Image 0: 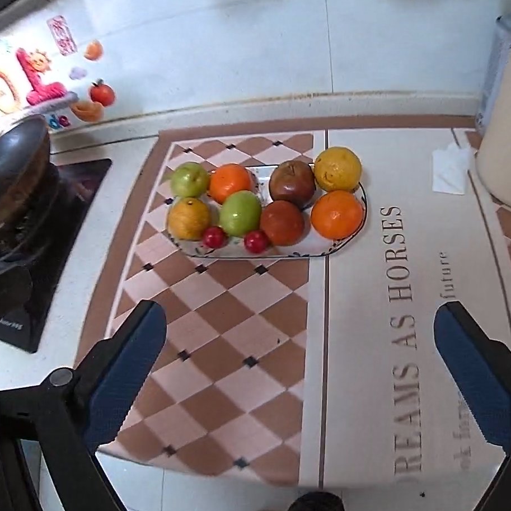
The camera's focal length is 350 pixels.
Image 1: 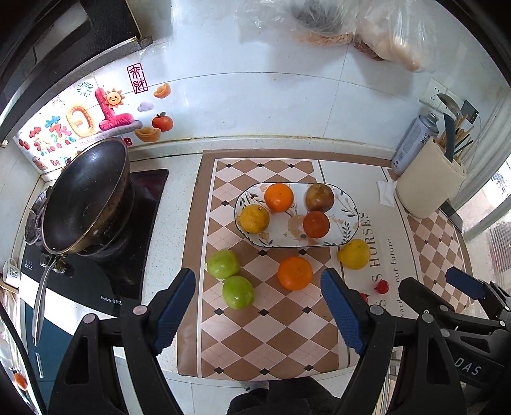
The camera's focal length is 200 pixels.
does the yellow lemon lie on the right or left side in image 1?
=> Right.
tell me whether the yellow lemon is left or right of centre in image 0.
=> Right.
